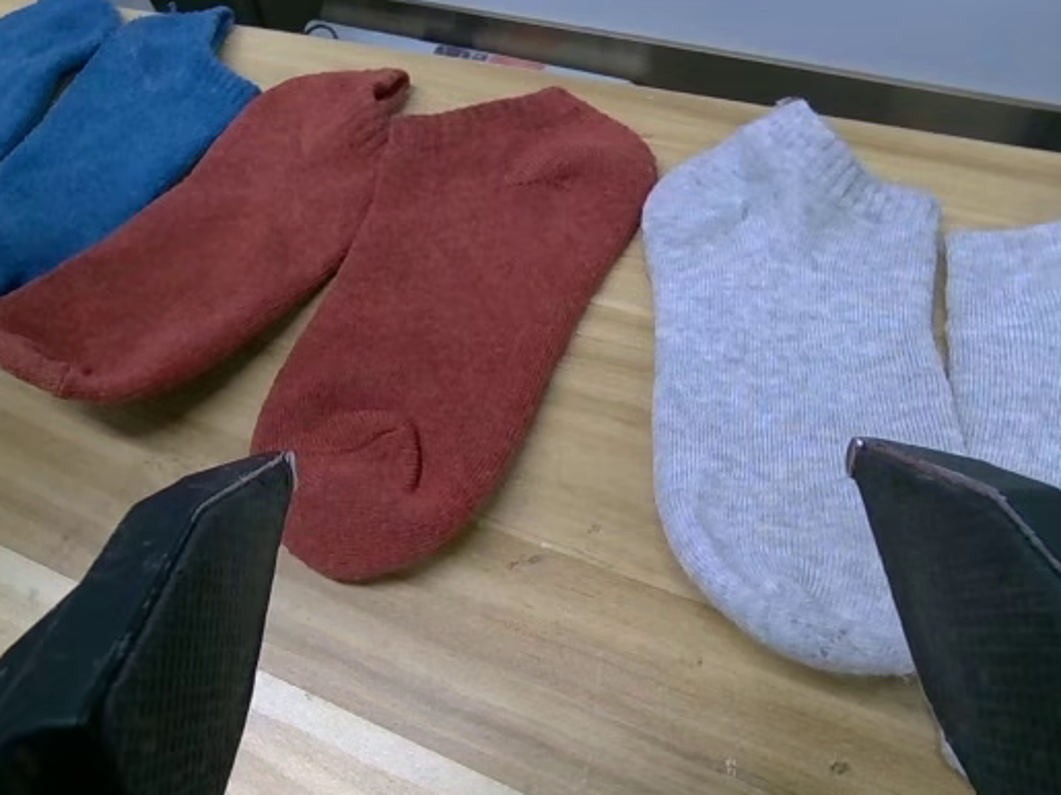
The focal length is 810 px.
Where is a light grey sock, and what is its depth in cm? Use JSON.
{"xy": [790, 260], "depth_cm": 25.8}
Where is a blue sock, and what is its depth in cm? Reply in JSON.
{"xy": [155, 99], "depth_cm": 36.3}
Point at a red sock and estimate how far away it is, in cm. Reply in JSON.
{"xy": [507, 204], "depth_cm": 30.1}
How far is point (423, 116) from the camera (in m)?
0.32
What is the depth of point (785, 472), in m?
0.22
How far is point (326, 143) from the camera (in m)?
0.34
